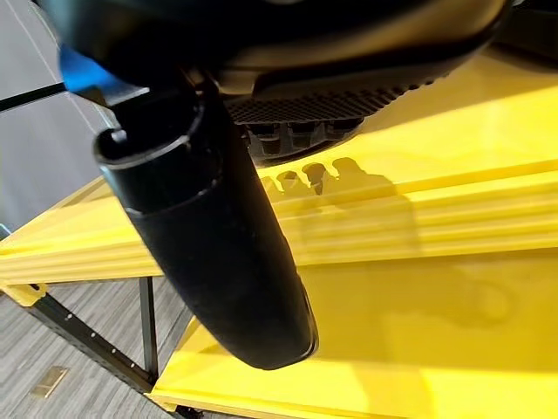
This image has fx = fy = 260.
**Question:** I'd like the distance from the camera to the spot at pixel <275, 110>. Answer in meters.
**Answer:** Maybe 0.067 m.

**Question:** Which is the more distant of the spot at pixel <533, 196> and the spot at pixel <290, 285>?
**Answer:** The spot at pixel <533, 196> is the more distant one.

**Question:** Give me the range from the camera to the spot at pixel <48, 314>. Answer in meters.
**Answer:** Close to 0.443 m.

**Question:** For the spot at pixel <305, 330> and the spot at pixel <228, 250>, whose distance to the camera is larger?
**Answer:** I think the spot at pixel <305, 330>.

**Question:** Depth to the spot at pixel <16, 392>, please. Answer in meters.
**Answer:** The camera is 0.944 m from the spot at pixel <16, 392>.

**Question:** Straight-line distance, the spot at pixel <305, 330> to the spot at pixel <16, 392> (meters)?
**Answer:** The distance is about 1.444 m.

